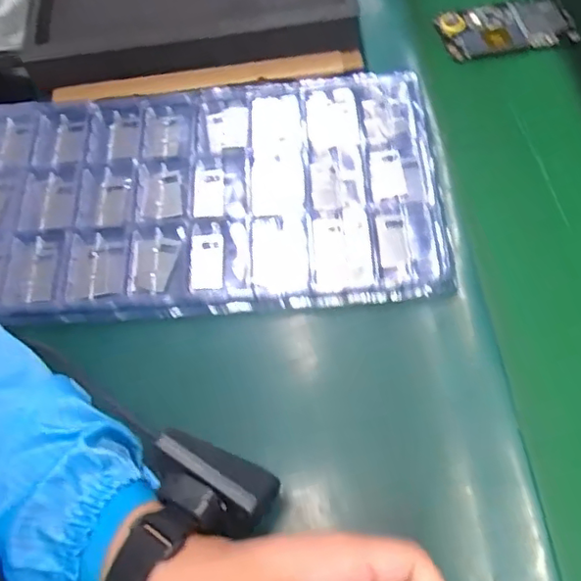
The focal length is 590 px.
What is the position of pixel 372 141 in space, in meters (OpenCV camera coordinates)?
(0.068, -0.123, 0.484)

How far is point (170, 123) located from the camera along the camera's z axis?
1.711 feet

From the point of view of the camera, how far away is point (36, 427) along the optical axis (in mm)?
333

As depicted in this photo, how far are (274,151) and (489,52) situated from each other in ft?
0.753

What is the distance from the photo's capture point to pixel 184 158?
491 millimetres

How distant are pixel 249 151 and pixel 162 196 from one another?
8.1 centimetres

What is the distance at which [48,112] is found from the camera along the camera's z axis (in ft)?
1.769

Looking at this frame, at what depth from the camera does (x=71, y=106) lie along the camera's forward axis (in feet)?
1.761

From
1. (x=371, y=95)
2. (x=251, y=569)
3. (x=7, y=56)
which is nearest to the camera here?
(x=251, y=569)

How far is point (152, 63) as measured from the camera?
53.2cm

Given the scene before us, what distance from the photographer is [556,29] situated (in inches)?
22.04

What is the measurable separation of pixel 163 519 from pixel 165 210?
253 millimetres

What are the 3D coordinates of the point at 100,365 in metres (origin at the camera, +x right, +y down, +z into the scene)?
(-0.142, 0.056, 0.446)

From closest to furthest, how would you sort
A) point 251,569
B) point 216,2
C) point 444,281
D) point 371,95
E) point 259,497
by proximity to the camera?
point 251,569, point 259,497, point 444,281, point 371,95, point 216,2

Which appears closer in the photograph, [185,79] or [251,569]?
[251,569]

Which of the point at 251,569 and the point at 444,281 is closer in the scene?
the point at 251,569

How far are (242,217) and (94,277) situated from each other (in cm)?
12.2

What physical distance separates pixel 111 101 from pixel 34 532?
0.375 meters

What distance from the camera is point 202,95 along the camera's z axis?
1.712 feet

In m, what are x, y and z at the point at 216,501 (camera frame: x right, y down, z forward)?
(-0.039, 0.109, 0.310)

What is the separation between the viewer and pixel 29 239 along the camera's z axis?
473mm

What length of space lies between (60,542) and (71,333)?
6.86 inches

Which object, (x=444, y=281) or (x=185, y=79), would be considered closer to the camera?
(x=444, y=281)
